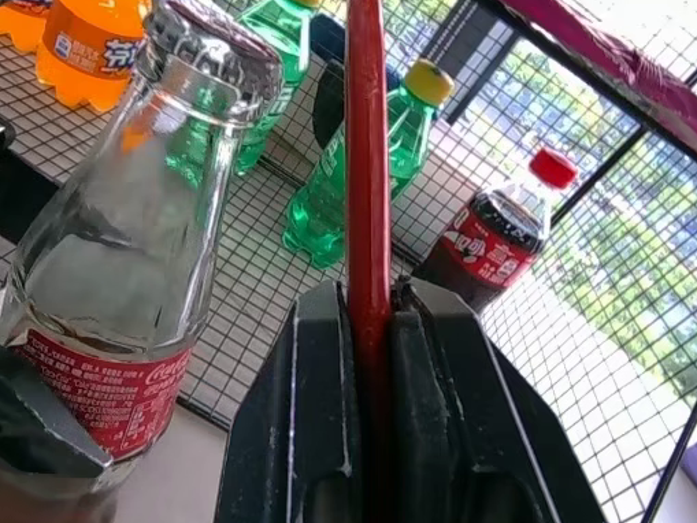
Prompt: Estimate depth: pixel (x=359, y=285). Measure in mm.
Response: 81 mm

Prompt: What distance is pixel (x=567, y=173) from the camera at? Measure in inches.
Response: 14.5 in

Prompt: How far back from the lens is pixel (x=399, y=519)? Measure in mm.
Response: 70 mm

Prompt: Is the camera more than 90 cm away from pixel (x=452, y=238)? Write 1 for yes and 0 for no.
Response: 0

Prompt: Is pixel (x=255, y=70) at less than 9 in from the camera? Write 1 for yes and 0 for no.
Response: 1

